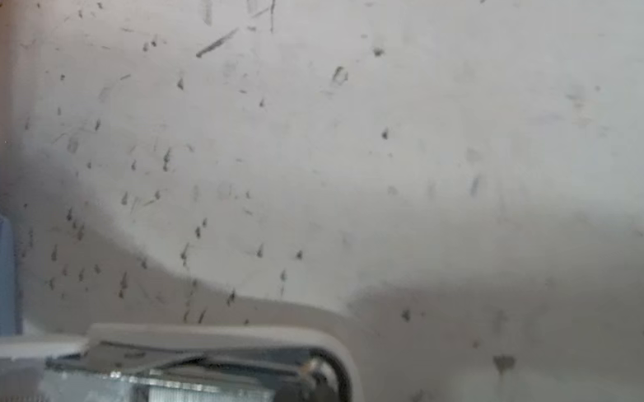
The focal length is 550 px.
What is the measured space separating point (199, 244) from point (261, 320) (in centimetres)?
2.1

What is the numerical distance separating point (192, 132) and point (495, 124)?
0.219 feet

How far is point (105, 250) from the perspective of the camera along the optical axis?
0.136m

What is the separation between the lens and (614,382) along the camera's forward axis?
0.104 m

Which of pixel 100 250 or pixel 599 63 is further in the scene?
pixel 100 250

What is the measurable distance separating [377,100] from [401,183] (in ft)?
0.055

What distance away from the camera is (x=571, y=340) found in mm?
106

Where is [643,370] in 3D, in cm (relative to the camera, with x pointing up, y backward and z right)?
(-2.6, -10.3, 5.4)

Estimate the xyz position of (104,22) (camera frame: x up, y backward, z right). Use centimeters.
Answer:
(4.3, -13.6, -5.6)

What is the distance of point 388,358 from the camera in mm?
116

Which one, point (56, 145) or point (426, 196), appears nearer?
point (426, 196)

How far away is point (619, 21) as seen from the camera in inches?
3.98

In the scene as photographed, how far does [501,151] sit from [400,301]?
1.33 inches

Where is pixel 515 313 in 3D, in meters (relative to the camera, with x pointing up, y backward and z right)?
(-0.018, -0.108, 0.035)

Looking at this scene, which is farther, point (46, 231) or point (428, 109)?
point (46, 231)

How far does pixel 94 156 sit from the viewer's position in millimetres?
137

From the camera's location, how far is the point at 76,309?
138 millimetres

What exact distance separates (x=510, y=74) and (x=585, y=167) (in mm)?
21

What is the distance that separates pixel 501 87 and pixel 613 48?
0.068 ft

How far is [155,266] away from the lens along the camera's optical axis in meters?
0.131

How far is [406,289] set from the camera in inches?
4.50
